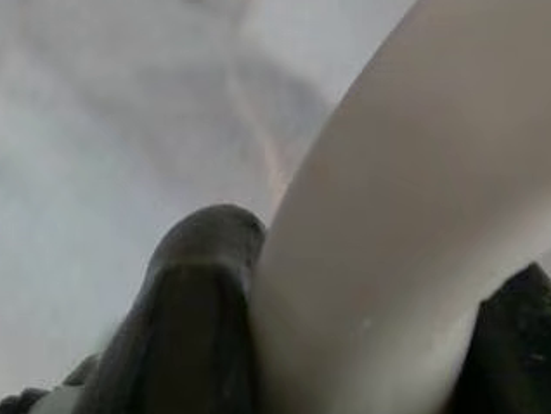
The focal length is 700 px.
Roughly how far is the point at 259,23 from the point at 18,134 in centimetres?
25.6

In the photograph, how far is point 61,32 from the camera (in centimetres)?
65.8

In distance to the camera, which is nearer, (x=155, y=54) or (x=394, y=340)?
(x=394, y=340)

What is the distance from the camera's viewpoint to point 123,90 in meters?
0.66

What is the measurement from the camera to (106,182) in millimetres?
654

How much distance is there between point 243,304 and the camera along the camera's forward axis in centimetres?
6.5

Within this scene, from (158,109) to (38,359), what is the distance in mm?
259

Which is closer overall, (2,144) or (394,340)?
(394,340)

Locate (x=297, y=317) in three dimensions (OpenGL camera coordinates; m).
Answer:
(0.002, -0.010, -0.063)

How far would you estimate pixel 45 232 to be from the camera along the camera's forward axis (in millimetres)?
644

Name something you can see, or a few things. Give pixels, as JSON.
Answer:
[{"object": "curved cream handle", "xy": [470, 111]}]

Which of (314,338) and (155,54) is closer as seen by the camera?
(314,338)

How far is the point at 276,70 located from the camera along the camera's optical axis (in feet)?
2.24

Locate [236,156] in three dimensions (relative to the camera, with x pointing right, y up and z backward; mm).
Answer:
(-38, 49, -671)

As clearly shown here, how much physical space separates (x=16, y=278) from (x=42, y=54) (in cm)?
21.5

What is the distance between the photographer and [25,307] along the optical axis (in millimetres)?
637

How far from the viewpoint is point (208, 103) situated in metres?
0.67

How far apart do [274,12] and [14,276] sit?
355 millimetres
